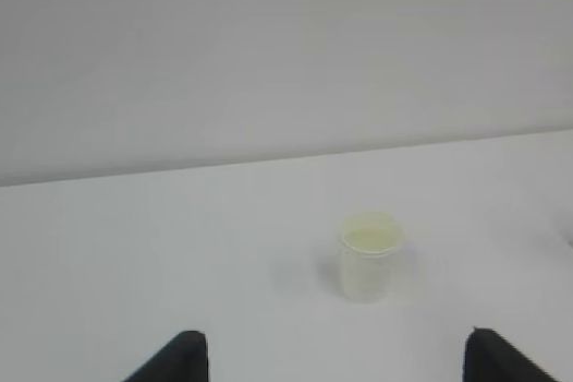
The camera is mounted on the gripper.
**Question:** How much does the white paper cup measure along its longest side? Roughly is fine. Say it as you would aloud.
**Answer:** One hundred millimetres

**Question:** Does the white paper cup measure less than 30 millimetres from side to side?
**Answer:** Nope

